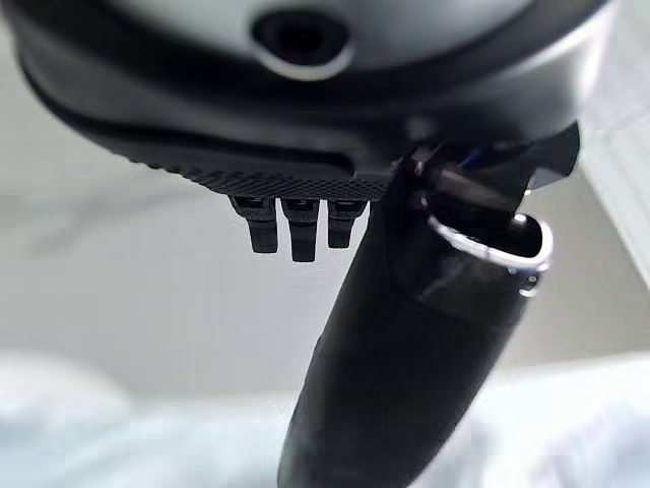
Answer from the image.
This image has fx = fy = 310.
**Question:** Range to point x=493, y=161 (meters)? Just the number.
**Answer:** 0.064

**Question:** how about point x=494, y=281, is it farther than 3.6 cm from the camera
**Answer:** yes

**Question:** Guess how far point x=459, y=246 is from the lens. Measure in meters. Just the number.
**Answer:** 0.063

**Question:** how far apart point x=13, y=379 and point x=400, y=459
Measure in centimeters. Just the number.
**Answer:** 39.8

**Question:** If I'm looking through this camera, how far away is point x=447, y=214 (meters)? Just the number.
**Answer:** 0.068

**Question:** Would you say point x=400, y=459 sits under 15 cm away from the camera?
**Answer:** yes

